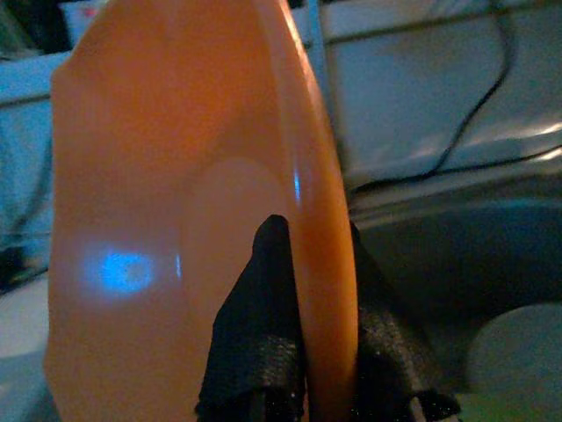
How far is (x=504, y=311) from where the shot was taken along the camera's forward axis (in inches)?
13.62

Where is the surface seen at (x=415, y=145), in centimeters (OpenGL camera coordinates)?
(16.9, 7.5, -43.0)

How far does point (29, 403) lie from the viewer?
20.7cm

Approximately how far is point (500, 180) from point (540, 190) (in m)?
0.044

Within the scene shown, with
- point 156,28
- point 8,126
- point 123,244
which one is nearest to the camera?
point 156,28

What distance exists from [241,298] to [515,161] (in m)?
0.475

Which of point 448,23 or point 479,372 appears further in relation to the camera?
point 448,23

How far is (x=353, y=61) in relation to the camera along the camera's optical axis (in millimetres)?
395

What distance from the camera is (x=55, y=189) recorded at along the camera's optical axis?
0.660ft

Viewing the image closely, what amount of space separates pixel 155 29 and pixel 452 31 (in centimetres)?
37.7

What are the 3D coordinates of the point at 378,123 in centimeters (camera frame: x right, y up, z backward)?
(11.9, 9.9, -41.8)

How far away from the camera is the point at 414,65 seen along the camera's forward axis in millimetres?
402

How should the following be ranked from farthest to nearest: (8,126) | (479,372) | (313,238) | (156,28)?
(8,126)
(479,372)
(156,28)
(313,238)

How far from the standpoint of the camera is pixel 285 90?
0.219ft

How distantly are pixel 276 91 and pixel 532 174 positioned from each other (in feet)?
1.386

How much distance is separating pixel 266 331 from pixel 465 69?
451 mm

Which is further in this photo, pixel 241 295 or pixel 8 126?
pixel 8 126

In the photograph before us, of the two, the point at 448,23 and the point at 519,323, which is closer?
the point at 519,323

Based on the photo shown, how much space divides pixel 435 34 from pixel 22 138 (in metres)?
0.484

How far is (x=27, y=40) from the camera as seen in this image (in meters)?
0.396

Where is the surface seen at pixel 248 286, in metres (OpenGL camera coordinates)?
(-0.006, -0.015, -0.067)

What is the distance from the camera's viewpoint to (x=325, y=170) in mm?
63

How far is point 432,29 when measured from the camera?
0.392 metres
